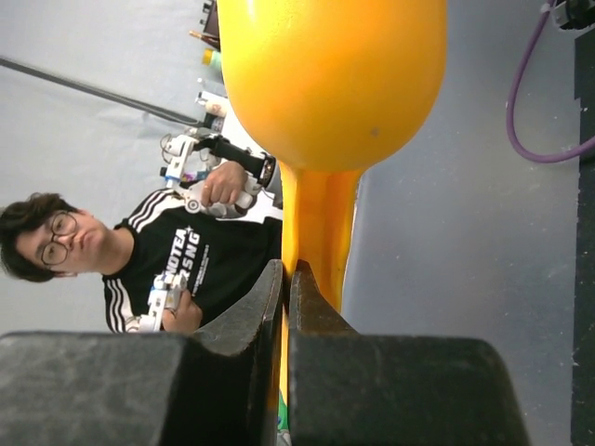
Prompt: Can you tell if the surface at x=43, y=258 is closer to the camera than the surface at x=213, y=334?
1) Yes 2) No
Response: 2

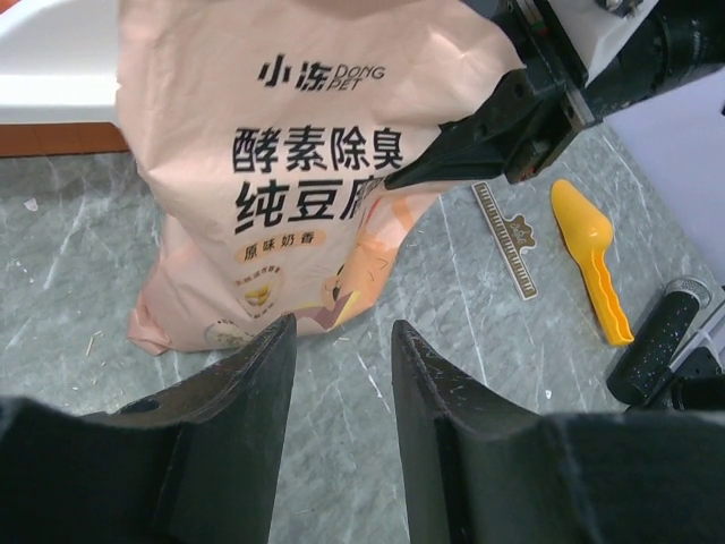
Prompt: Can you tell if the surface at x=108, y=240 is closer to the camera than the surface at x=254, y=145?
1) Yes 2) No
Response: 2

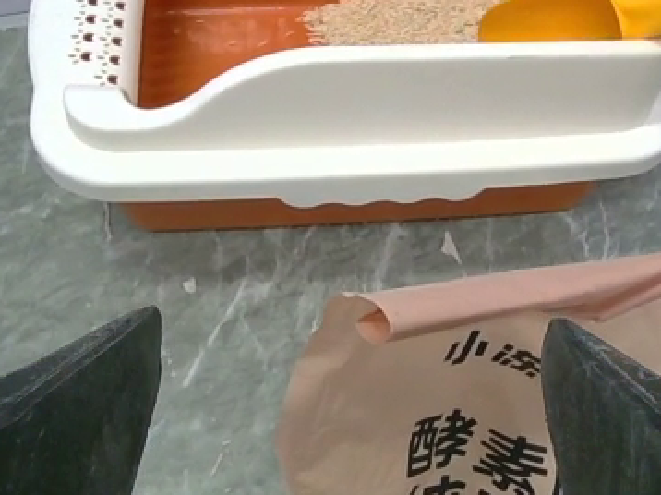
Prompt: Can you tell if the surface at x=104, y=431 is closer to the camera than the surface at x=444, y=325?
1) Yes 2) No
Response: 1

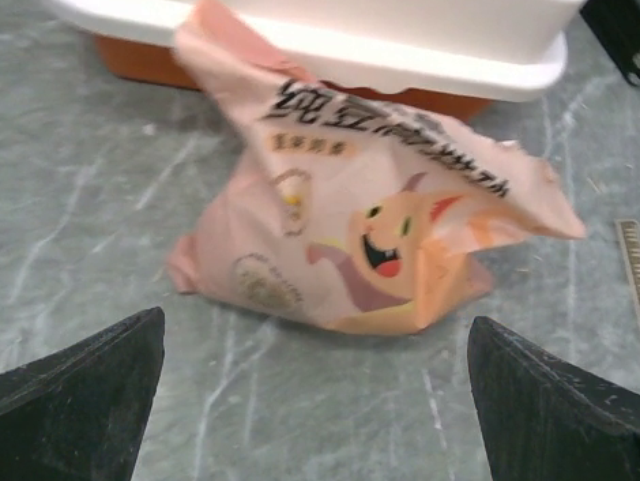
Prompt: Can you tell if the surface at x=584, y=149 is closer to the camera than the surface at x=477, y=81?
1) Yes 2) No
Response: 2

